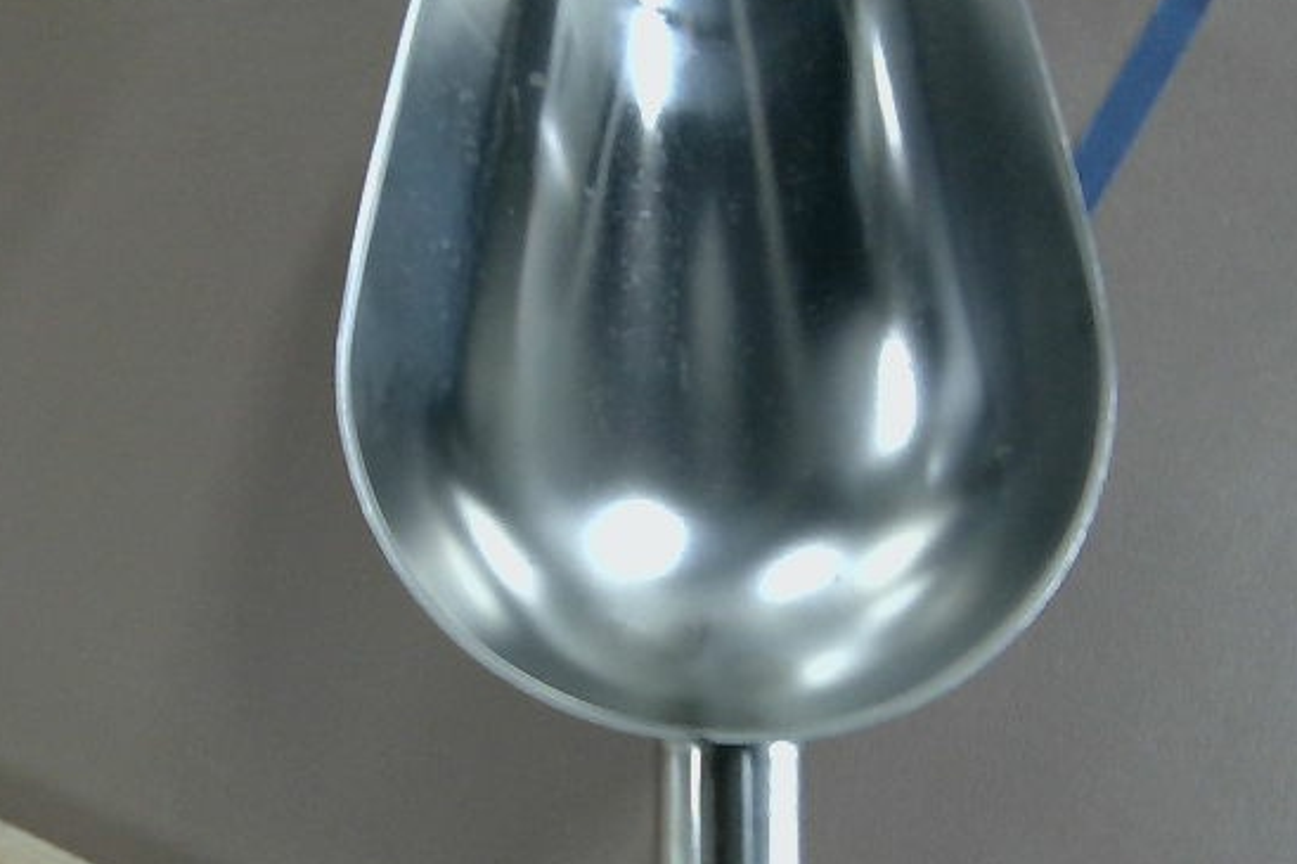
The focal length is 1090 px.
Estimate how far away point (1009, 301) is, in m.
0.15
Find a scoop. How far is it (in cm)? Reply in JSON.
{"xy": [725, 346], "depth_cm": 14.4}
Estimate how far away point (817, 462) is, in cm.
13.8
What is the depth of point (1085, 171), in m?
0.23
